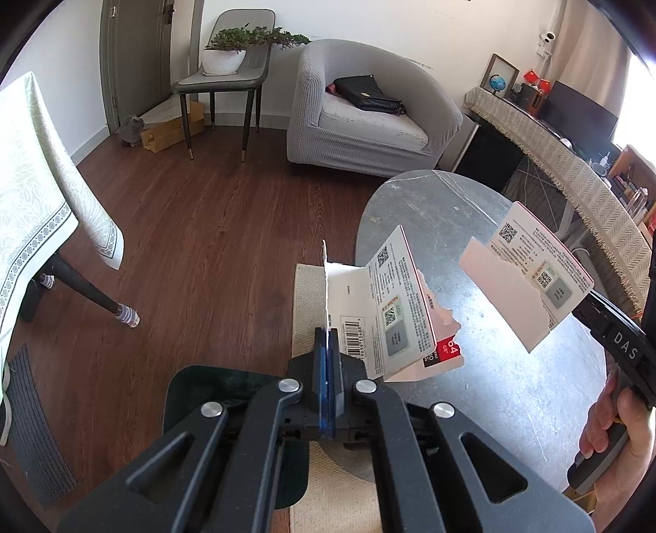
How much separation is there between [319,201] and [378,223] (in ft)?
2.822

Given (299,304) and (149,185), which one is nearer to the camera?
(299,304)

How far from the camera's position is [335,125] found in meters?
0.859

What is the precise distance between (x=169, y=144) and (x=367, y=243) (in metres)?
1.512

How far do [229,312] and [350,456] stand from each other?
1.653ft

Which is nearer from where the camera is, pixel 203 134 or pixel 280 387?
pixel 280 387

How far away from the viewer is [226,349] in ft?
2.051

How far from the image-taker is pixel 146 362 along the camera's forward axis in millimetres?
537

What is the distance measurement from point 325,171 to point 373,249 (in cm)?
110.4

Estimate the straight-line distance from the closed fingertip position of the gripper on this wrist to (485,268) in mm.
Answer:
111

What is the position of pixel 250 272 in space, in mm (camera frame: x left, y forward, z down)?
(241, 782, 3)

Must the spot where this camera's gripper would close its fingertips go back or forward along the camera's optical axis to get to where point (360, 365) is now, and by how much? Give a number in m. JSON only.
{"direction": "back", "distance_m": 0.034}

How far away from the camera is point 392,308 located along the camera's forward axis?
0.126 meters

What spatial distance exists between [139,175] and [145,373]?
39.83 inches

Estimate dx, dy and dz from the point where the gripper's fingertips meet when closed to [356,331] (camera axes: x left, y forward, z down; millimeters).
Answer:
(-18, 9, -1)

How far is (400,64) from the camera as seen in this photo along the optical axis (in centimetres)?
95.8

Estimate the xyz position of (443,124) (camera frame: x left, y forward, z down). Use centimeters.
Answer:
(-49.5, 84.4, -62.2)

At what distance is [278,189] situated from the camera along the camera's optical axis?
1050 mm

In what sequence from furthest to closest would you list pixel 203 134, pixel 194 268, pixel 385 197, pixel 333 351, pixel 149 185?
pixel 203 134 → pixel 149 185 → pixel 194 268 → pixel 385 197 → pixel 333 351

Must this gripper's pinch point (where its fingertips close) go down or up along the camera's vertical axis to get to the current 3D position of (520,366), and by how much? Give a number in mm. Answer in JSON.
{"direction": "down", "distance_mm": 54}

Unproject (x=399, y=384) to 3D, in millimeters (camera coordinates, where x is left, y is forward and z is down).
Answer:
(-48, 148, 73)

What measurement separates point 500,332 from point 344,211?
2.999 feet

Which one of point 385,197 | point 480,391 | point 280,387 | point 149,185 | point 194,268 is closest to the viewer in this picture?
point 280,387

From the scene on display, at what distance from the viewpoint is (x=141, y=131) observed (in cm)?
108.5

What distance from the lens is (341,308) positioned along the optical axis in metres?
0.149

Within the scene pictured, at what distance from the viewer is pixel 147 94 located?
1394 millimetres

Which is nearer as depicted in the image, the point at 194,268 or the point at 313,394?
the point at 313,394
